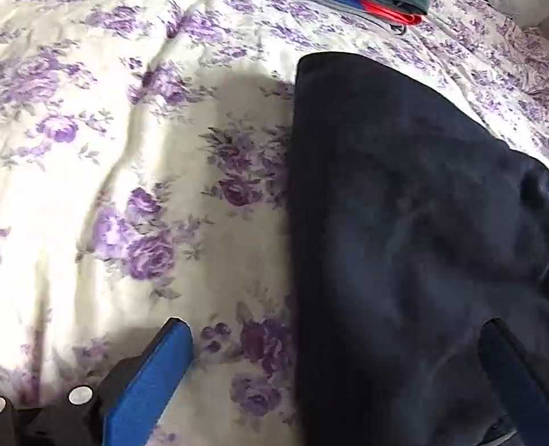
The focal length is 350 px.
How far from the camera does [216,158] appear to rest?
0.552ft

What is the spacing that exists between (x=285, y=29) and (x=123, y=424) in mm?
328

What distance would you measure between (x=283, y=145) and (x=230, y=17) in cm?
17.3

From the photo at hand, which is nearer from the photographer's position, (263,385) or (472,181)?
(263,385)

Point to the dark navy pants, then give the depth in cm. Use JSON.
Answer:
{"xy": [427, 263], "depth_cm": 12.6}

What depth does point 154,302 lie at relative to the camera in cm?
11.7

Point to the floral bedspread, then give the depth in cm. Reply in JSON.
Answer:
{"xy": [52, 137], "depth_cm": 12.2}

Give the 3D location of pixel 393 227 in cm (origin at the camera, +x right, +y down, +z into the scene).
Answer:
(4.6, 0.2, 12.9)

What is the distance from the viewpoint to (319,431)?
0.09 meters

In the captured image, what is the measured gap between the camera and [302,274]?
123 millimetres

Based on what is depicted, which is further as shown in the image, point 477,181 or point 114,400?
point 477,181

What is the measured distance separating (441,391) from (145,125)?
0.563 feet

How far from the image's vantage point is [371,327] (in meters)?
0.11

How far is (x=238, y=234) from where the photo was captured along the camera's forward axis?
14.7 centimetres

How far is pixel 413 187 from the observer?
0.449ft

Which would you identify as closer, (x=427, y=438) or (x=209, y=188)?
(x=427, y=438)

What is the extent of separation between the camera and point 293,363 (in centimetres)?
11.7

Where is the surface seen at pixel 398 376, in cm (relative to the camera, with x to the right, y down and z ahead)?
(3.7, 4.8, 9.6)

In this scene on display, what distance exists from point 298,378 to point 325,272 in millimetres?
38
